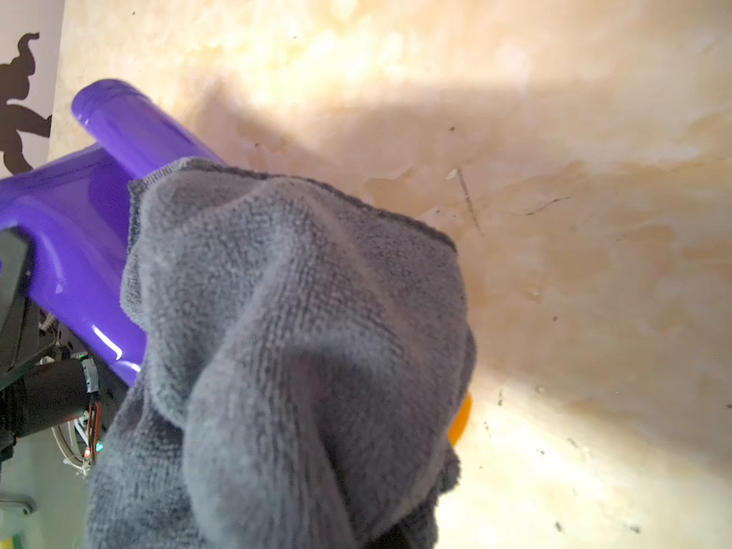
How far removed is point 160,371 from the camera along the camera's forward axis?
0.199ft

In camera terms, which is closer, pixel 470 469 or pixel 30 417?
pixel 470 469

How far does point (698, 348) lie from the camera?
126mm

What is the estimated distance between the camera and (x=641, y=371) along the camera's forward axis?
0.133m

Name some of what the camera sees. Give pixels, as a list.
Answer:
- cloth (286, 333)

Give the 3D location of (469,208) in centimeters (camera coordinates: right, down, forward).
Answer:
(5.0, -3.1, 15.8)

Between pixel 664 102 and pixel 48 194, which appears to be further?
pixel 48 194

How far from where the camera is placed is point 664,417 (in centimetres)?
13.1

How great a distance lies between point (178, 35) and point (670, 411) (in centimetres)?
41.0

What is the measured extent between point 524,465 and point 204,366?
0.152 m

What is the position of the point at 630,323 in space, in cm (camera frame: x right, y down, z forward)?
(10.4, 1.8, 13.4)

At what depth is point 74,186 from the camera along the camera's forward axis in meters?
0.170

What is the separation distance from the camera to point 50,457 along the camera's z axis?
0.409 m

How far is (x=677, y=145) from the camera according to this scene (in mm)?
127

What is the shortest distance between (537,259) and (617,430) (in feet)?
0.230

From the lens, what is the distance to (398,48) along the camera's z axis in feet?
0.567

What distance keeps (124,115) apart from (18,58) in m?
0.471

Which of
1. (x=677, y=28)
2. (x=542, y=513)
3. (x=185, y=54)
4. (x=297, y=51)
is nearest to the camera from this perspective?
(x=677, y=28)
